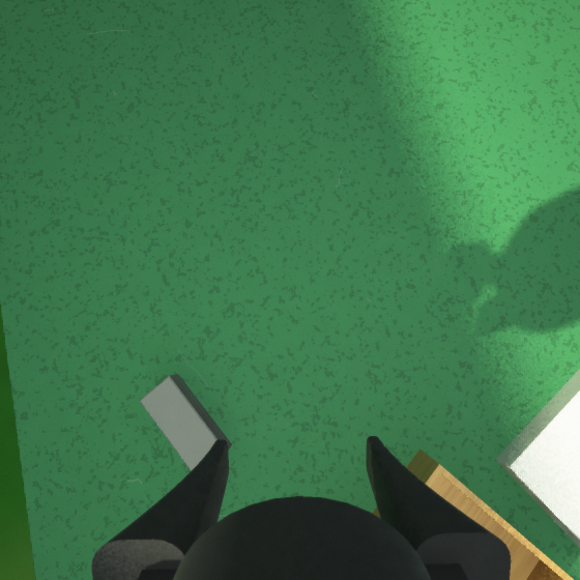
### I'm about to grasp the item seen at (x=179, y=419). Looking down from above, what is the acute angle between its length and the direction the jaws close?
51°

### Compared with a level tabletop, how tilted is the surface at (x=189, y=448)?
0°

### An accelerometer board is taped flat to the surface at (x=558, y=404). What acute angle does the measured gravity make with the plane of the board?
1°

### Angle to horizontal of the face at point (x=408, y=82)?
0°

